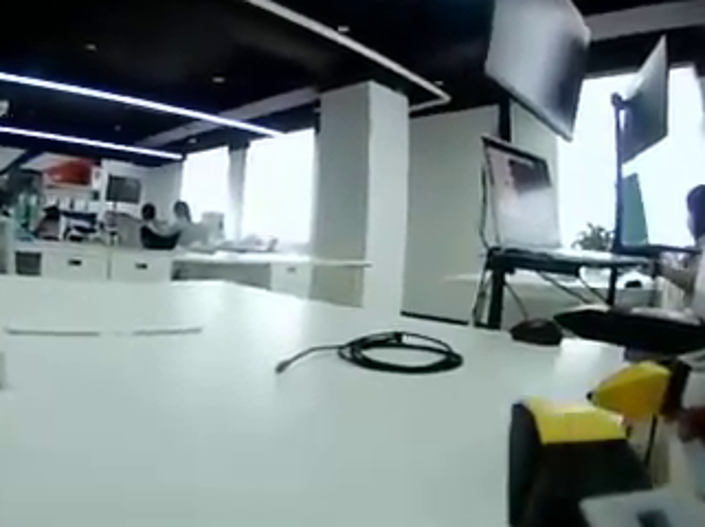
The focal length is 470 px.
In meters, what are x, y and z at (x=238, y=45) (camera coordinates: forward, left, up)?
(3.958, 1.029, 2.079)

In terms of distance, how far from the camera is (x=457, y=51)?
13.860 feet

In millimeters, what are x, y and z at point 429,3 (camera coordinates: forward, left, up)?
(3372, -742, 2087)

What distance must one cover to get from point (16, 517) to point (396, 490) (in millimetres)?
212

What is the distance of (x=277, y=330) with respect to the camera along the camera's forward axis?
74.6 cm

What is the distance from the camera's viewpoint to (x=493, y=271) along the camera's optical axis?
1063 mm

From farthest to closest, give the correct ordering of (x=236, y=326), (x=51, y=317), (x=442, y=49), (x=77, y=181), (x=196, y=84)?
(x=77, y=181), (x=196, y=84), (x=442, y=49), (x=236, y=326), (x=51, y=317)

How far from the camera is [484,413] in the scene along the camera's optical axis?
40.8 cm

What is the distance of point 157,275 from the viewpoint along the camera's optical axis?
100.57 inches

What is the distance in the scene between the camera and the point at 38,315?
57.7cm

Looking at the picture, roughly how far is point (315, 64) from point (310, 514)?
15.790 ft

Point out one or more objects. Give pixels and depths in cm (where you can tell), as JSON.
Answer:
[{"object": "thin flat strip", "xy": [104, 328], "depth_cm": 57.9}, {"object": "white table", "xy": [187, 512], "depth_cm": 20.9}, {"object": "black Type-C cable", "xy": [400, 352]}]

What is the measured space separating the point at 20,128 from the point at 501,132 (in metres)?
6.11

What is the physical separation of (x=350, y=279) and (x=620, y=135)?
3.37 metres

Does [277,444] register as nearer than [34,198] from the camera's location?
Yes

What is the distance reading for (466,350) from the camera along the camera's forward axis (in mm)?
682

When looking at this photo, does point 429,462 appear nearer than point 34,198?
Yes

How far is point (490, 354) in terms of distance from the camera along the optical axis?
0.66 m
